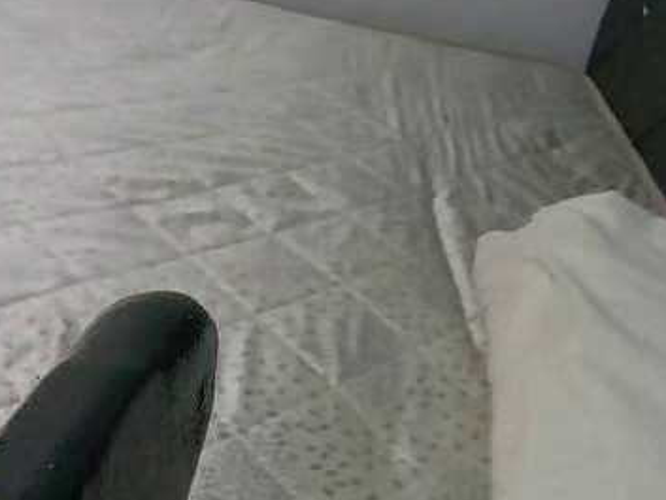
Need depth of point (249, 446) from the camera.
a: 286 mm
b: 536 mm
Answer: b
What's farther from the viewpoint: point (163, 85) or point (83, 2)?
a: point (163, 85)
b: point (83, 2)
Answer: b
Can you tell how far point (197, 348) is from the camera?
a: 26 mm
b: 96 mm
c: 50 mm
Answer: b
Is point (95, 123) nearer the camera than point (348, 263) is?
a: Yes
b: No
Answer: b
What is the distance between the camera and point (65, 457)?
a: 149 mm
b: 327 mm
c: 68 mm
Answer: c
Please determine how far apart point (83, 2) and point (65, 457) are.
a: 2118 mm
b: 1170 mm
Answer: b
